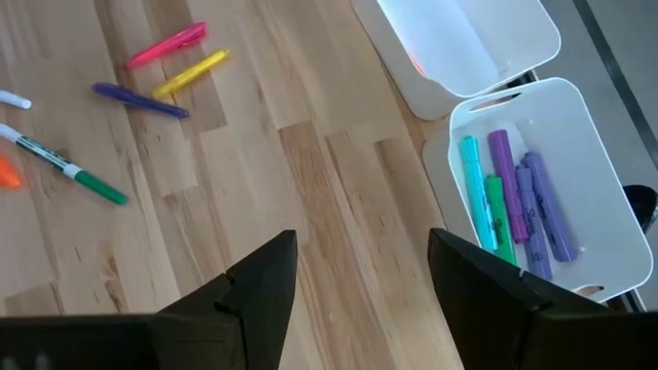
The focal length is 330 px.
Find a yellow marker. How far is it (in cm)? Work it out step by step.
Pixel: (195, 71)
Edge pixels: (153, 96), (229, 51)
Span in pixels = √((229 − 153)² + (96 − 51)²) = 88 px
Actual span ≈ 8.8 cm
Depth = focal length × actual span ÷ span in pixels = 330 × 8.8 ÷ 88 = 33.0 cm
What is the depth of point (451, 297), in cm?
8.9
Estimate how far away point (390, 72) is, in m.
0.365
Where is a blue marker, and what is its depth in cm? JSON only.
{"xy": [480, 211], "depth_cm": 33.5}
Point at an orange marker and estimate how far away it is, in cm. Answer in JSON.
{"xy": [10, 180], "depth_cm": 28.8}
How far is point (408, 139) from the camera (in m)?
0.358
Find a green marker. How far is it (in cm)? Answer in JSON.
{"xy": [95, 184], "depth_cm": 29.9}
